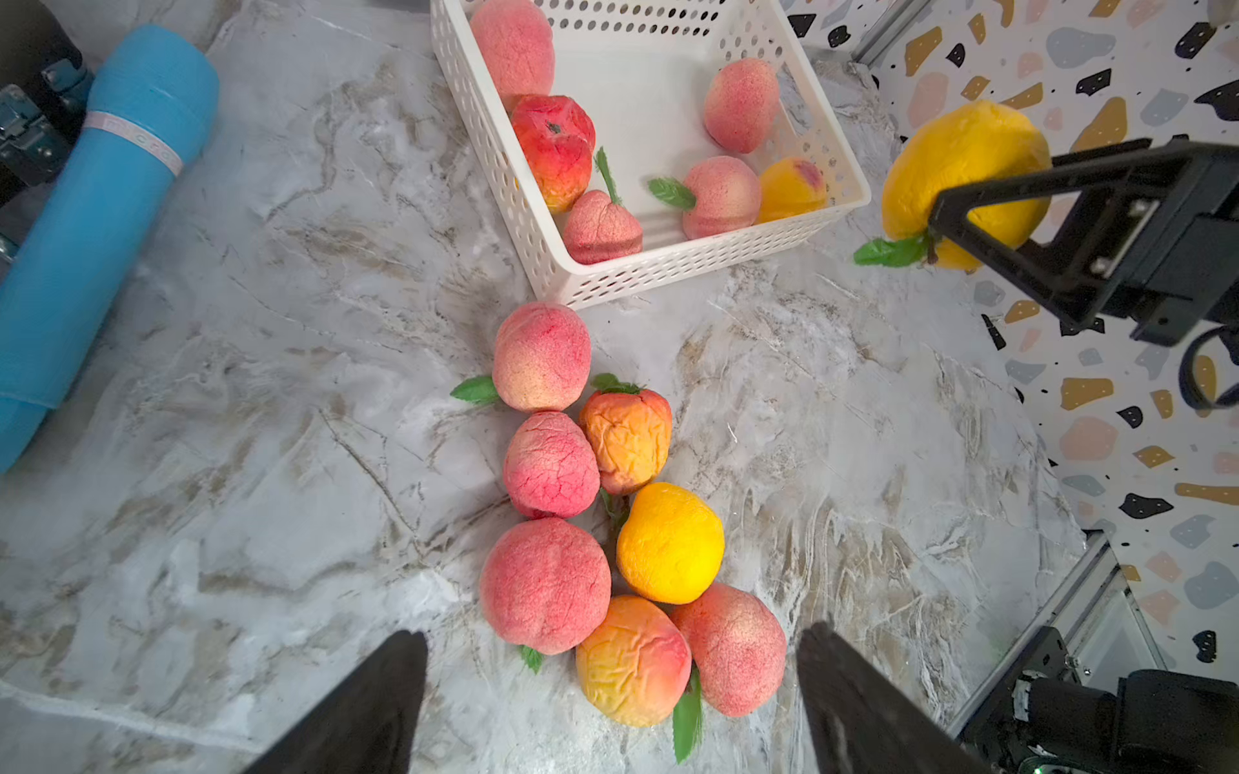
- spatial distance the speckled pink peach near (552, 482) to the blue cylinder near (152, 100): 283 millimetres
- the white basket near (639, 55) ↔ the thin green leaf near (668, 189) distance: 163 millimetres
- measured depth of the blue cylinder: 230 millimetres
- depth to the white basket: 443 millimetres
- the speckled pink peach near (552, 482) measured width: 54 millimetres
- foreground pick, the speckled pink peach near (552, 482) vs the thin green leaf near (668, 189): The speckled pink peach
